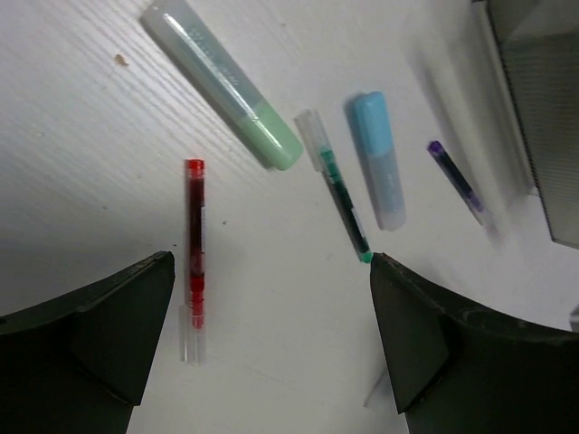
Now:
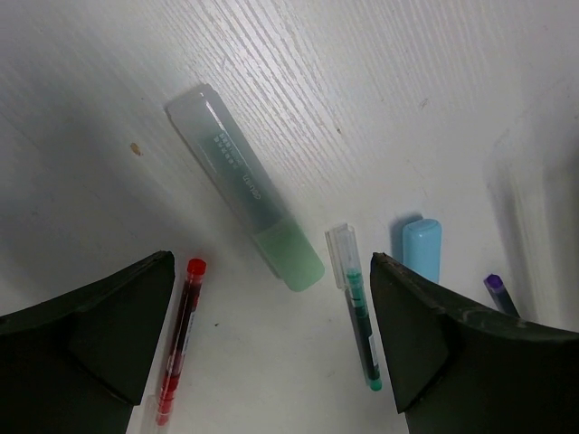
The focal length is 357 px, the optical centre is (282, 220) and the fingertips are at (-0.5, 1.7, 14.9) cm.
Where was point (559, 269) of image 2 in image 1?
[480, 129]
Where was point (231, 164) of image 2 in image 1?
[207, 55]
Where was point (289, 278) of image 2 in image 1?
[274, 158]
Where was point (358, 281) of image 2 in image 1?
[331, 157]
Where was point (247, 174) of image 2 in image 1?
[222, 62]
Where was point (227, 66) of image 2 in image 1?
out of view
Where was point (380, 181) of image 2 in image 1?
[325, 66]
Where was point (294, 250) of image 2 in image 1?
[274, 129]
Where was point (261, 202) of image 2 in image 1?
[239, 87]
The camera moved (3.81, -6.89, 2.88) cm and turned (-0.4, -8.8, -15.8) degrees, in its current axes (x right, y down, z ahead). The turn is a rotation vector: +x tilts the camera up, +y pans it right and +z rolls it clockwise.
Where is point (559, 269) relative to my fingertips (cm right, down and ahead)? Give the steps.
Same point in image 1: (480, 129)
Lens distortion: small
Without the rotation = (480, 129) rotated by (0.4, 8.8, 15.8) degrees = (579, 188)
Shift in y = 188 − 269 = -81 px
Pixels from centre = 188 − 220 = -32 px
Depth = (focal length × move down − pixels from centre × move ahead) ÷ shift = (357 × (-6.89) − (-32) × 2.88) ÷ (-81) = (-2459.73 − (-92.16)) ÷ (-81) = -2367.57 ÷ (-81) = 29.2 cm
Right of the camera ≈ 23.0 cm
Down from the camera ≈ 4.1 cm
Offset = (right, down, depth) − fingertips = (23.0, 4.1, 29.2) − (-0.5, 1.7, 14.9) = (23.5, 2.4, 14.3) cm
If I closed now, would that point be between the fingertips? no
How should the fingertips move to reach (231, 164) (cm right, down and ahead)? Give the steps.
Same point in image 1: (207, 55)
Lens distortion: small
Without the rotation = (207, 55) rotated by (0.4, 8.8, 15.8) degrees = (309, 47)
Shift in y = 47 − 164 = -117 px
Pixels from centre = 47 − 220 = -173 px
Depth = (focal length × move down − pixels from centre × move ahead) ÷ shift = (357 × (-6.89) − (-173) × 2.88) ÷ (-117) = (-2459.73 − (-498.24)) ÷ (-117) = -1961.49 ÷ (-117) = 16.8 cm
Right of the camera = (x − centre x) × depth ÷ focal length = (231 − 282) × 16.8 ÷ 357 = -2.4 cm
Down from the camera = (y − centre y) × depth ÷ focal length = (164 − 220) × 16.8 ÷ 357 = -2.6 cm
Offset = (right, down, depth) − fingertips = (-2.4, -2.6, 16.8) − (-0.5, 1.7, 14.9) = (-1.9, -4.3, 1.9) cm
If I closed now, would that point be between the fingertips? no
